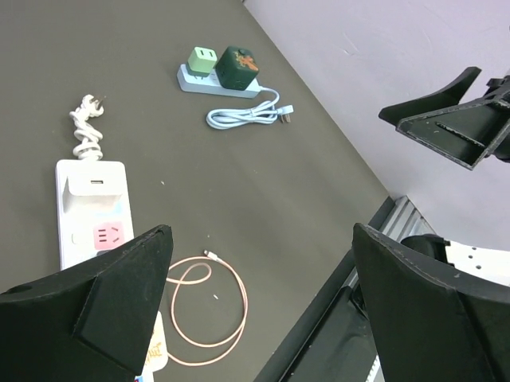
For my lab report, what is the width of the light green charger? Measure in centimeters. Leave out the unit.
4
